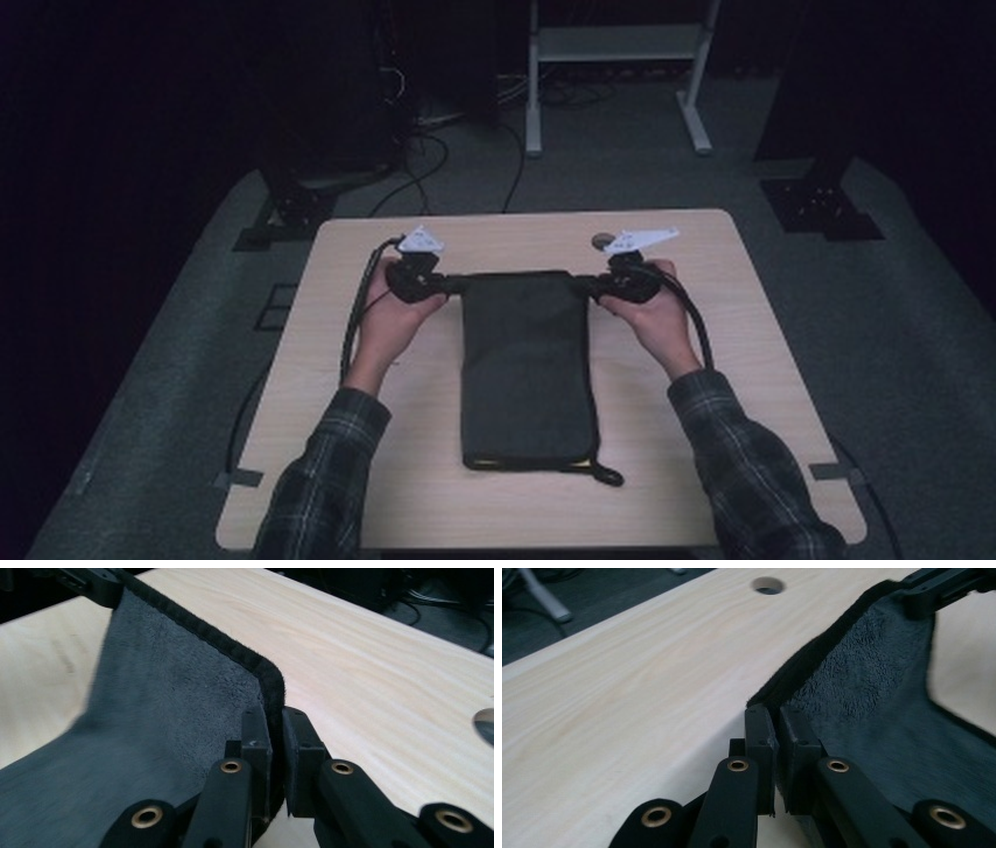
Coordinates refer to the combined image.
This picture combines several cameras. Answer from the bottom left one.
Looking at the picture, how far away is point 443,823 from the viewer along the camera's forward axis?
0.053 meters

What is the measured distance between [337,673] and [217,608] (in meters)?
0.197

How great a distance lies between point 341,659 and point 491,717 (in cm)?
13.3

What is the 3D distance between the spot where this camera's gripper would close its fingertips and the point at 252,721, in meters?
0.022

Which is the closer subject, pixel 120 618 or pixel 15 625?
pixel 120 618

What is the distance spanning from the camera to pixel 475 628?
135.8cm

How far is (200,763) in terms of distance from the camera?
0.177 meters

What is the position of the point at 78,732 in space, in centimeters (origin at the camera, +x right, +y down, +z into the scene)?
(-15.6, 2.3, 23.4)

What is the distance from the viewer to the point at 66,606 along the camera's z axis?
400 mm

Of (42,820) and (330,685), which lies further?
(330,685)

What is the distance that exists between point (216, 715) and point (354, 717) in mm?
131

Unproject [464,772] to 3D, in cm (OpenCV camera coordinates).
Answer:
(15.9, 4.8, 18.4)

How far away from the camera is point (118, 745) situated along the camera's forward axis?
219 mm

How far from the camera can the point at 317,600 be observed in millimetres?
344

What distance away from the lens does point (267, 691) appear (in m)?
0.109

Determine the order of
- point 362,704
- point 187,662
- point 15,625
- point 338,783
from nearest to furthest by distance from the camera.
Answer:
point 338,783
point 187,662
point 362,704
point 15,625

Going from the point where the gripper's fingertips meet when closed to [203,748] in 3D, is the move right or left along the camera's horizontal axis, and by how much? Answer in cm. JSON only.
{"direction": "left", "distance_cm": 3.8}

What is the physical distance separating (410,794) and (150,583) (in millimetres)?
470

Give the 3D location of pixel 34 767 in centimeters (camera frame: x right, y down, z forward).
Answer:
(-17.9, 5.0, 21.2)

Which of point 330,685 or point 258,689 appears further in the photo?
point 330,685

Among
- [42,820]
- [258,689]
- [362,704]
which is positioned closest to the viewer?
[258,689]

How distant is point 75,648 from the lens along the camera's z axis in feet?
1.056

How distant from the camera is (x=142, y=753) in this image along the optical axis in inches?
8.23

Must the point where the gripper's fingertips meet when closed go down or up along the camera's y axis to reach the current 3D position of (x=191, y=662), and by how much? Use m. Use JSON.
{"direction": "up", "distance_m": 0.035}

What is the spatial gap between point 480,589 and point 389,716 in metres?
1.639

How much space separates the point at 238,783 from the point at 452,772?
198 mm

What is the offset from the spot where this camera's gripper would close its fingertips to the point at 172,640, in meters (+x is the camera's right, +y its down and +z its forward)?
(-0.056, -0.051, 0.051)
